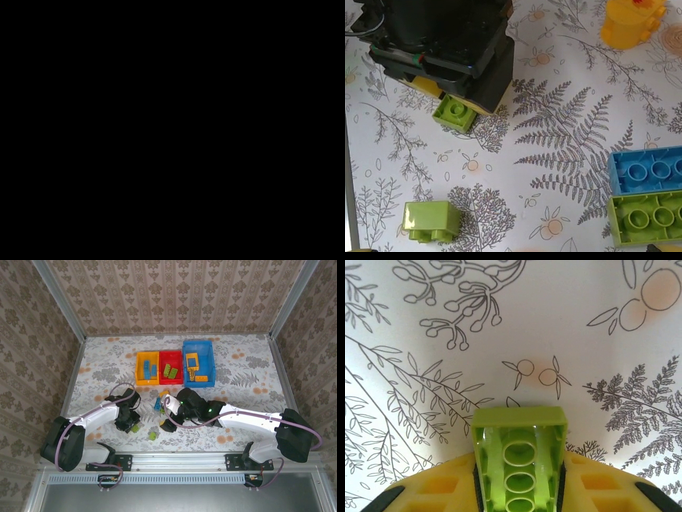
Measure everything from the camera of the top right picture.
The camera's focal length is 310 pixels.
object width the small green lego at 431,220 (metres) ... 0.03
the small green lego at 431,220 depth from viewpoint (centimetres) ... 20
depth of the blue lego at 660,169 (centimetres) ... 21
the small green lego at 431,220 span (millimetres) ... 42
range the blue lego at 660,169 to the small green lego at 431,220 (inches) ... 6
